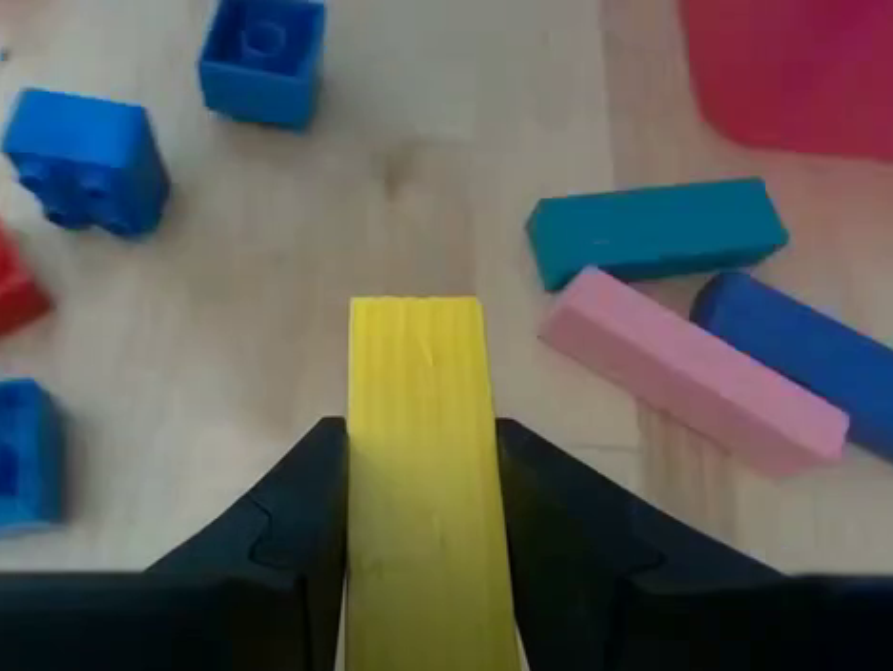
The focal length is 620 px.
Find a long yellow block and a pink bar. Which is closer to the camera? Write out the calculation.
Long yellow block: at (427, 591), depth ≈ 8.4 cm
Pink bar: at (610, 326), depth ≈ 15.6 cm
Comparison: 8.4 < 15.6
Closer: long yellow block
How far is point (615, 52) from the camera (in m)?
0.219
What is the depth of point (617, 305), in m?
0.157
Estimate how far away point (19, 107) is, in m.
0.153
